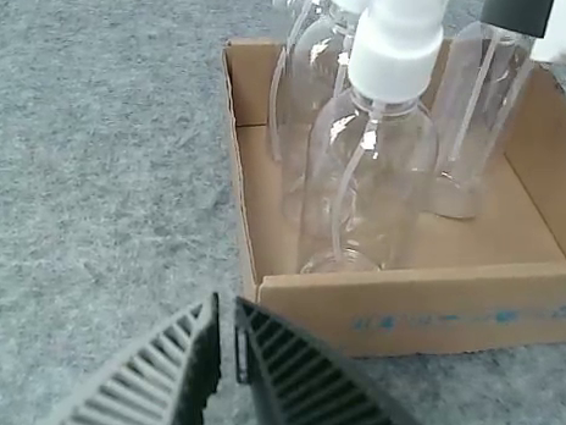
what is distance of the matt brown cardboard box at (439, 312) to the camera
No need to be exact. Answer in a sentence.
The matt brown cardboard box at (439, 312) appears at a camera distance of 24 cm.
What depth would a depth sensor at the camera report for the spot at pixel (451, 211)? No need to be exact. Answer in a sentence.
Measured from the camera, the spot at pixel (451, 211) is 33 cm away.
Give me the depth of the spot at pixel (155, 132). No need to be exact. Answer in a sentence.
The distance from the camera to the spot at pixel (155, 132) is 37 cm.
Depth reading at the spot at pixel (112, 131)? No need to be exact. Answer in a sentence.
The scene depth at the spot at pixel (112, 131) is 37 cm.
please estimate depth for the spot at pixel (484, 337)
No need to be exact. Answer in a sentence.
The camera is separated from the spot at pixel (484, 337) by 26 cm.
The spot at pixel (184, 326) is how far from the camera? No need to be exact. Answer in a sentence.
The camera is separated from the spot at pixel (184, 326) by 12 cm.
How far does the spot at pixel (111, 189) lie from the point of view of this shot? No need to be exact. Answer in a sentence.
The distance from the camera to the spot at pixel (111, 189) comes out to 34 cm.
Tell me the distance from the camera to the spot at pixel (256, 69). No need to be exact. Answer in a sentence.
By my estimate, the spot at pixel (256, 69) is 35 cm from the camera.
